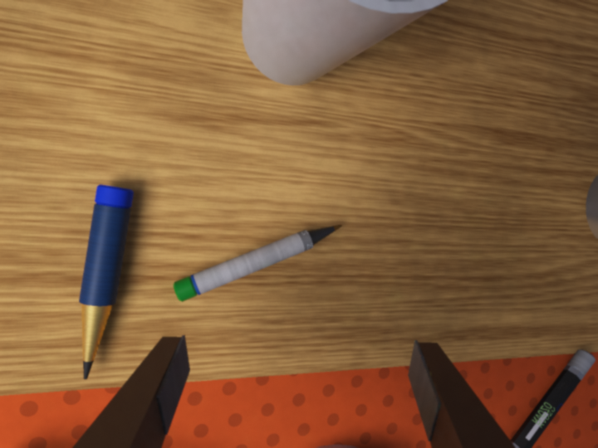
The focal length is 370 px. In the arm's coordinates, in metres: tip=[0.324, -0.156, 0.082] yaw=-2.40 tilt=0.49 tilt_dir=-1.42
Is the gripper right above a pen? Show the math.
Pen: at (249, 262)
Going straight down, the gripper lands at: (263, 304)
Gap right in the image ≈ -0.009 m
Gap up in the image ≈ 0.024 m
Image right, in the arm's axes = (cos(yaw), sin(yaw)) = (cos(-2.40), sin(-2.40)) = (-0.737, -0.675)
Image up, in the arm's axes = (-sin(yaw), cos(yaw)) = (0.675, -0.737)
Move = gap right × image right + gap up × image up = -0.009 × (-0.737, -0.675) + 0.024 × (0.675, -0.737) = (0.023, -0.012) m
New position = tip + move = (0.324, -0.156) + (0.023, -0.012) = (0.347, -0.168) m
Distance to move = √(0.023² + (-0.012)²) = 0.026 m
Lined up (within 0.02 m)? 0.026 ≥ 0.02, so no
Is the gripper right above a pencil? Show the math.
Pencil: at (553, 400)
Going straight down, the gripper lands at: (263, 304)
Gap right in the image ≈ 0.191 m
Gap up in the image ≈ -0.072 m
Image right, in the arm's axes = (cos(yaw), sin(yaw)) = (cos(-2.40), sin(-2.40)) = (-0.737, -0.675)
Image up, in the arm's axes = (-sin(yaw), cos(yaw)) = (0.675, -0.737)
Move = gap right × image right + gap up × image up = 0.191 × (-0.737, -0.675) + (-0.072) × (0.675, -0.737) = (-0.189, -0.076) m
New position = tip + move = (0.324, -0.156) + (-0.189, -0.076) = (0.135, -0.232) m
Distance to move = √((-0.189)² + (-0.076)²) = 0.204 m
Lined up (within 0.02 m)? 0.204 ≥ 0.02, so no
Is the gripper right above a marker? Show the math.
Marker: at (103, 265)
Going straight down, the gripper lands at: (263, 304)
Gap right in the image ≈ -0.072 m
Gap up in the image ≈ 0.025 m
Image right, in the arm's axes = (cos(yaw), sin(yaw)) = (cos(-2.40), sin(-2.40)) = (-0.737, -0.675)
Image up, in the arm's axes = (-sin(yaw), cos(yaw)) = (0.675, -0.737)
Move = gap right × image right + gap up × image up = -0.072 × (-0.737, -0.675) + 0.025 × (0.675, -0.737) = (0.070, 0.030) m
New position = tip + move = (0.324, -0.156) + (0.070, 0.030) = (0.394, -0.126) m
Distance to move = √(0.070² + 0.030²) = 0.076 m
Lined up (within 0.02 m)? 0.076 ≥ 0.02, so no
